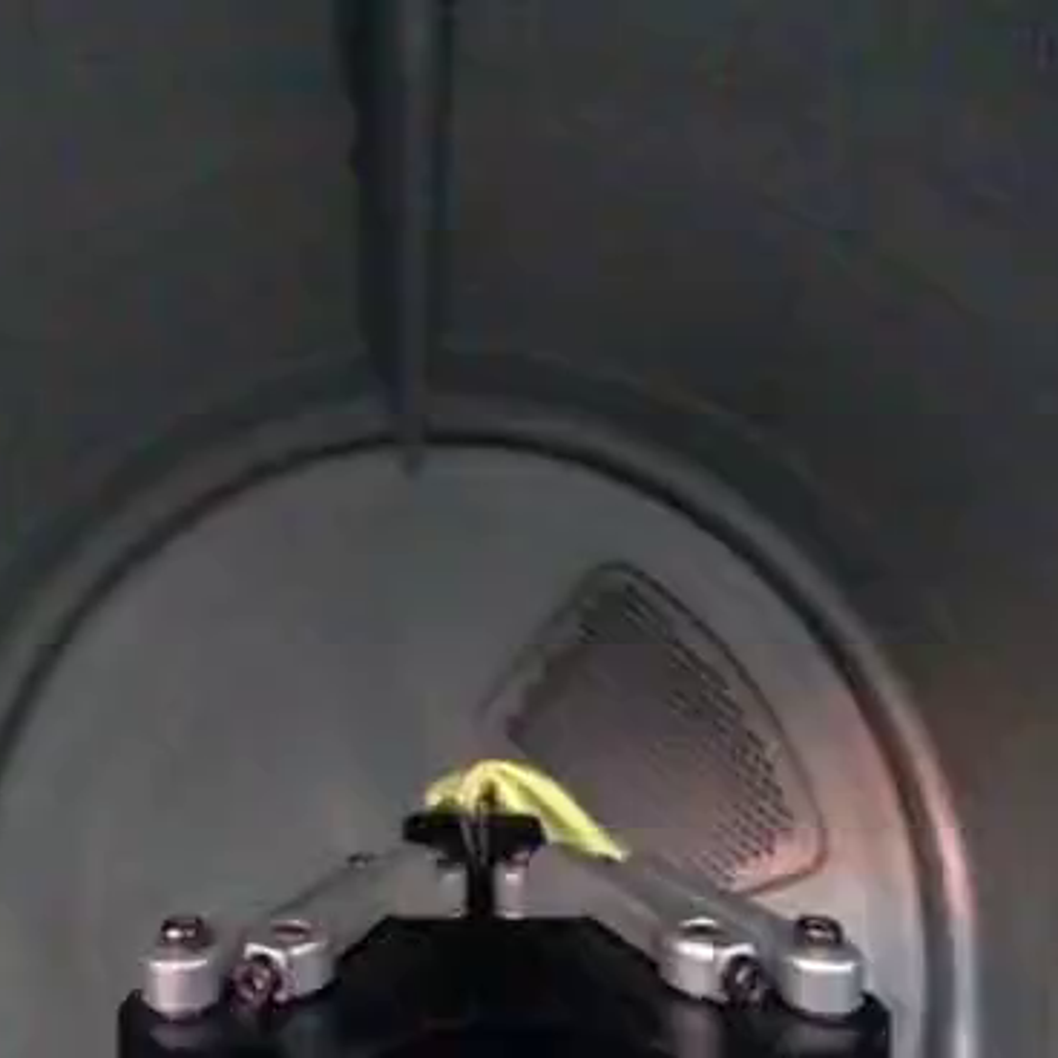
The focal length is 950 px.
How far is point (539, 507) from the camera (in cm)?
62.8
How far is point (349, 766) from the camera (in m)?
0.637
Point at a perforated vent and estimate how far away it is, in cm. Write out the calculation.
Pixel: (639, 714)
Opposite edges: (547, 629), (812, 864)
Size in the image = sqrt((812 - 547)^2 + (864 - 629)^2) = 354 px
Physical size: about 22.4 cm
Depth = focal length * physical size / size in the image = 950 * 22.4 / 354 = 60.1 cm
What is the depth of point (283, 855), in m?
0.635
